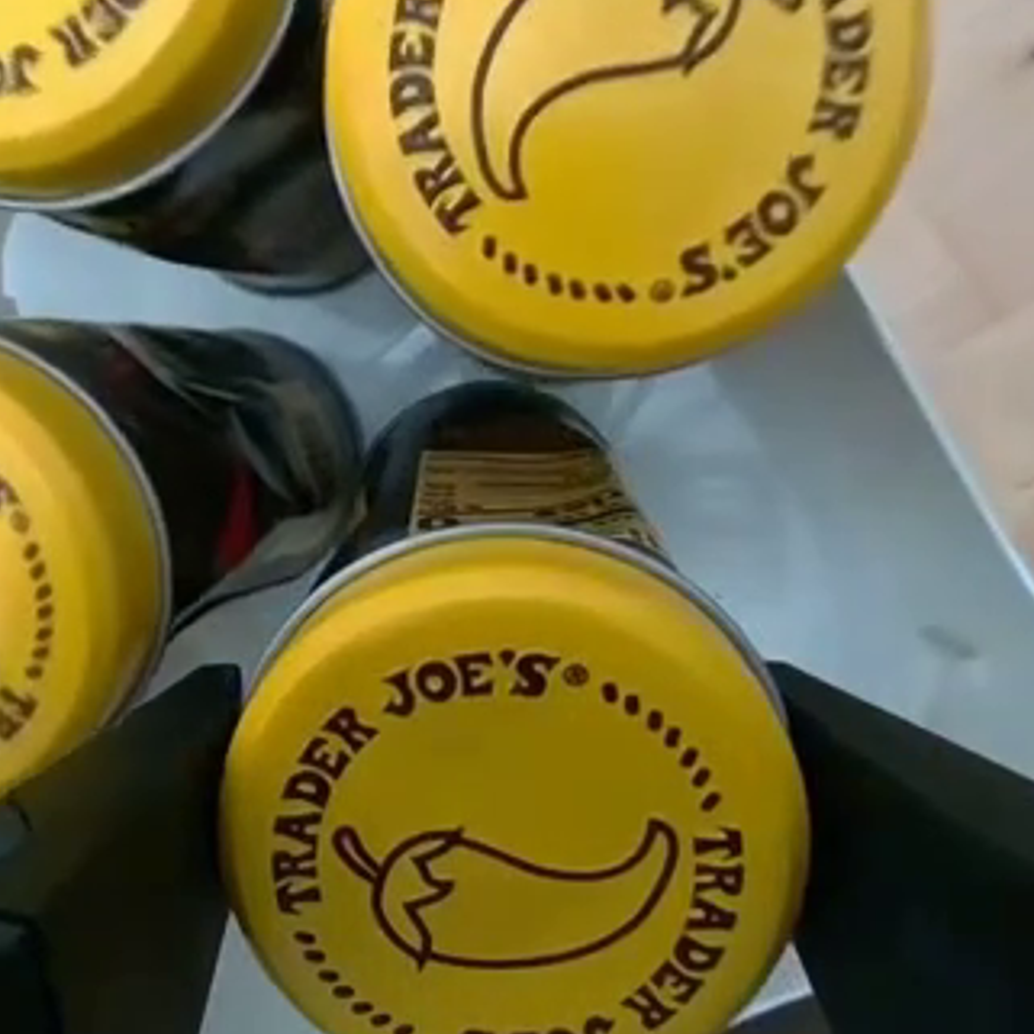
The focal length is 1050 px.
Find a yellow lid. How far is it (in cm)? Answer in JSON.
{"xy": [520, 813], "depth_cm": 8.3}
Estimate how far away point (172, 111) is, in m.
0.087
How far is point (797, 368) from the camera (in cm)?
18.9
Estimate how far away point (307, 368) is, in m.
0.189
